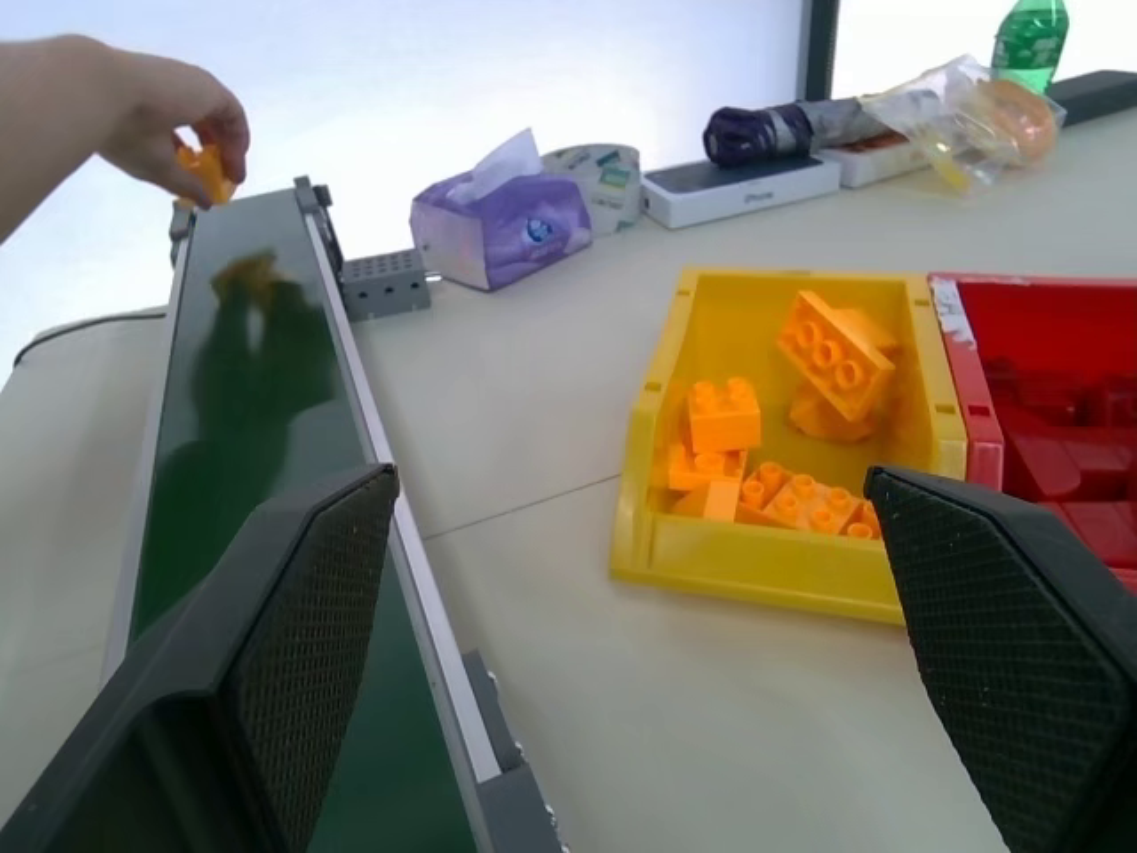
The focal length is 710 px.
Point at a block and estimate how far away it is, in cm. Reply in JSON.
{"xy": [723, 413], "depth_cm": 31.6}
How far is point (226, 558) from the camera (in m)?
0.069
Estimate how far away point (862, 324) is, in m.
0.336
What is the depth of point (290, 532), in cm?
7.3
